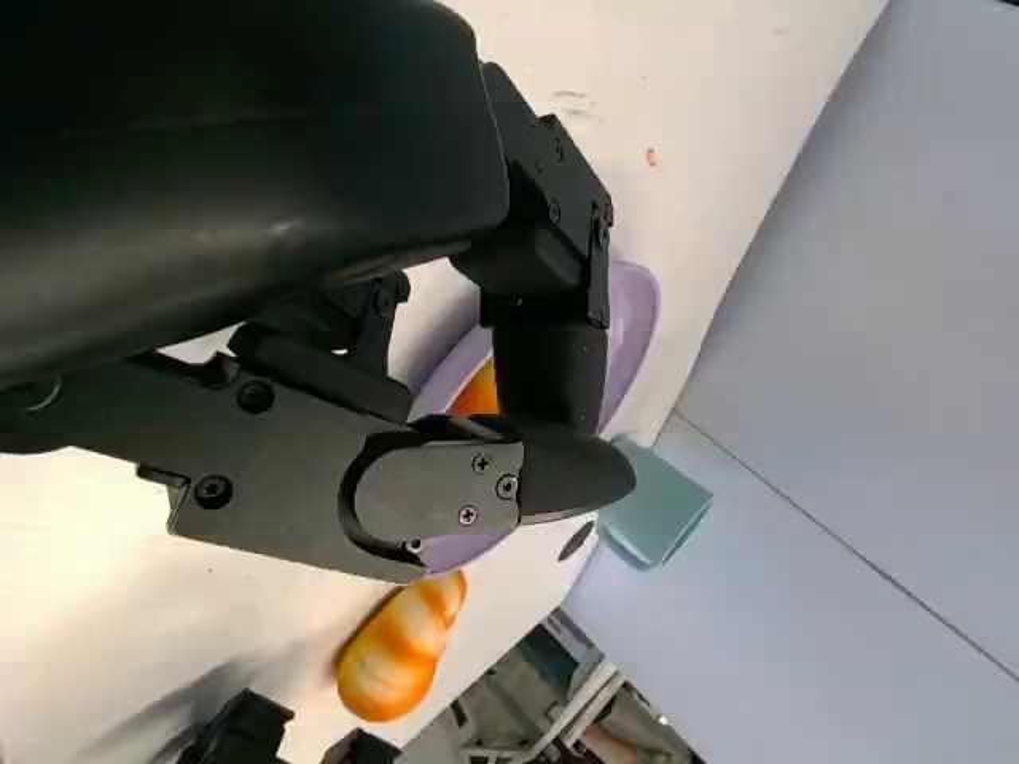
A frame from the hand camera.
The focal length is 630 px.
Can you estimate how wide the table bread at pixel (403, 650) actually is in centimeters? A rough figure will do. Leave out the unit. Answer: 5
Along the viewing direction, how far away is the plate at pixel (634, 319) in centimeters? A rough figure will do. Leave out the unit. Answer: 36
